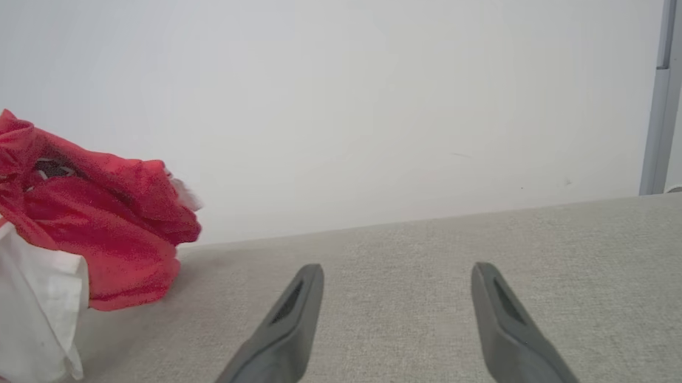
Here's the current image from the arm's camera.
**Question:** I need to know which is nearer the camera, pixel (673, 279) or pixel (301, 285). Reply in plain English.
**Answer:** Of pixel (673, 279) and pixel (301, 285), the camera is closer to pixel (301, 285).

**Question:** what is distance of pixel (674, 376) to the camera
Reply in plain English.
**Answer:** Measured from the camera, pixel (674, 376) is 16.3cm away.

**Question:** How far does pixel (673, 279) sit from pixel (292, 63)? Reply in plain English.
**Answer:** The distance from pixel (292, 63) to pixel (673, 279) is 48.0cm.

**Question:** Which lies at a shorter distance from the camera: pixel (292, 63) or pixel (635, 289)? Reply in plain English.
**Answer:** Of pixel (292, 63) and pixel (635, 289), nearest the camera position is pixel (635, 289).

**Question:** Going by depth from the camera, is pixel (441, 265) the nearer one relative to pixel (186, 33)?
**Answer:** Yep

